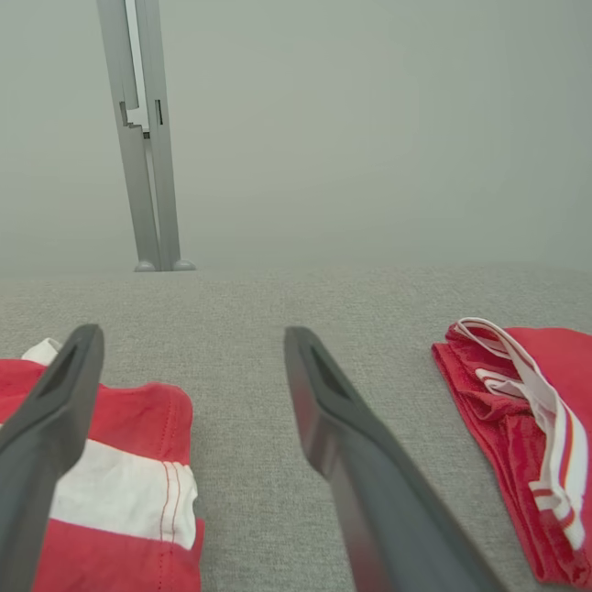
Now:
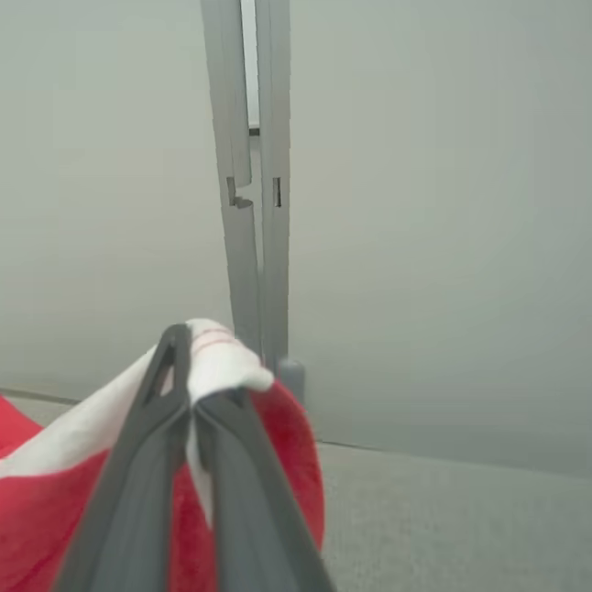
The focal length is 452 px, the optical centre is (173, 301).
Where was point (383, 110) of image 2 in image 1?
[227, 45]
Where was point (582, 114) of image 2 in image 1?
[353, 43]
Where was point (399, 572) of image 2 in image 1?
[250, 296]
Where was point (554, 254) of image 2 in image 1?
[352, 147]
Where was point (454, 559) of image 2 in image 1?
[285, 288]
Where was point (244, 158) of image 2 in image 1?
[131, 86]
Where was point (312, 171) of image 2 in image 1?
[183, 95]
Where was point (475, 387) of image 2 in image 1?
[318, 263]
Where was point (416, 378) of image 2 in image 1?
[277, 263]
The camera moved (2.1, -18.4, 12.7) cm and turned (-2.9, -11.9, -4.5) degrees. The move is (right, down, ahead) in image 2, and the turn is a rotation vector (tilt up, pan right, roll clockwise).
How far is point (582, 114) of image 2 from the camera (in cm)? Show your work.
Same point in image 1: (353, 43)
Lens distortion: too large to triangulate
Depth ~ 38.7 cm
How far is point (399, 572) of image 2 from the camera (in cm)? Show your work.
Same point in image 1: (250, 296)
Lens distortion: small
Without the rotation = (250, 296) rotated by (2.9, 11.9, 4.5) degrees = (353, 282)
Disparity in y = 282 - 572 = -290 px
Pixels from centre = 282 - 301 = -19 px
Depth = (focal length * move down - pixels from centre * move ahead) / disparity = (452 * (-18.4) - (-19) * 12.7) / (-290) = (-8316.8 - (-241.3)) / (-290) = -8075.5 / (-290) = 27.8 cm
